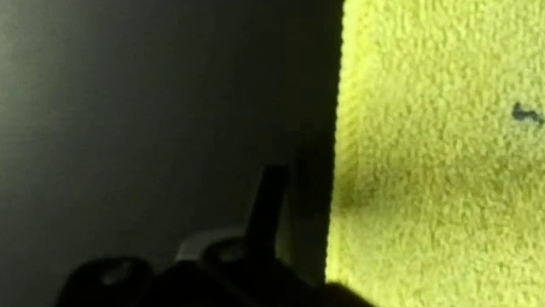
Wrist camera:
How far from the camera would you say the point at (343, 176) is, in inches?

7 inches

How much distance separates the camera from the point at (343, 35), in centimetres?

16 centimetres

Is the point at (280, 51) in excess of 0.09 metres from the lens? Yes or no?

yes

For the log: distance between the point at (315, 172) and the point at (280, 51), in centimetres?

3 centimetres

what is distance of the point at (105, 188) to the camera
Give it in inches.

7 inches

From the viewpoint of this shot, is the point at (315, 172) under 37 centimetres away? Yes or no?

yes

